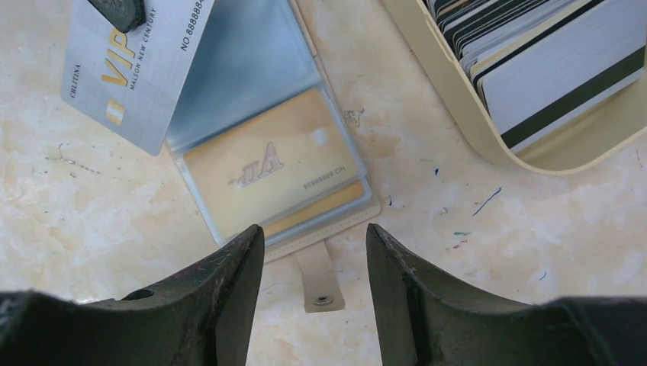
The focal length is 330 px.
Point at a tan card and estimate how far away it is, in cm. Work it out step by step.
Pixel: (265, 168)
Edges: (203, 200), (339, 132)
Span in pixels = √((339 − 203)² + (200 − 132)²) = 152 px
Real span ≈ 8.5 cm
Distance = focal length × real span ÷ span in pixels = 330 × 8.5 ÷ 152 = 18.5 cm
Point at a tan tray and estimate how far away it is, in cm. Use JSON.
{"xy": [603, 131], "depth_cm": 17.4}
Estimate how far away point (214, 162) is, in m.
0.18
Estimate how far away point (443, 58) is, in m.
0.16
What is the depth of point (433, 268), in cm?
9.6
